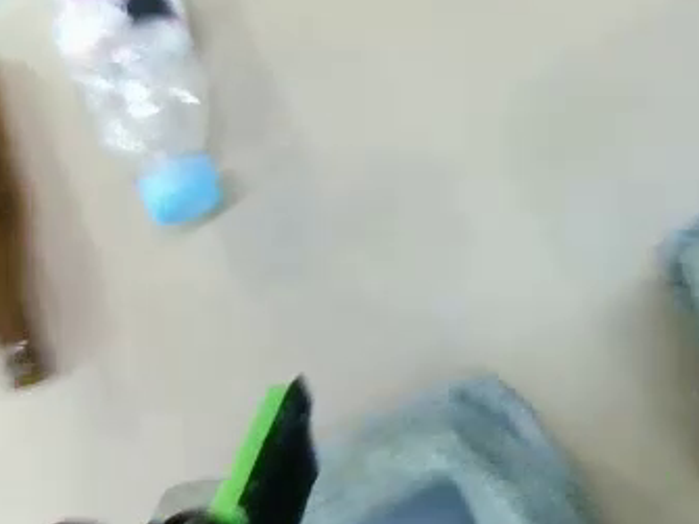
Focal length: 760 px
The depth gap between the surface at column 606, row 245 and the farther surface at column 3, row 429 is 9.5 cm.
Looking at the surface at column 94, row 130 and the surface at column 647, row 120, what sits nearer the lens is the surface at column 647, row 120.
Measured from the camera, the surface at column 230, row 443 is 33.4 cm away.
The camera sees the surface at column 226, row 316 at a depth of 33.8 cm.
The straight-line distance between the surface at column 94, row 130 and the surface at column 606, row 245 is 25.3 cm.
From the viewpoint of this photo, the surface at column 301, row 65 is 33.2 cm away.
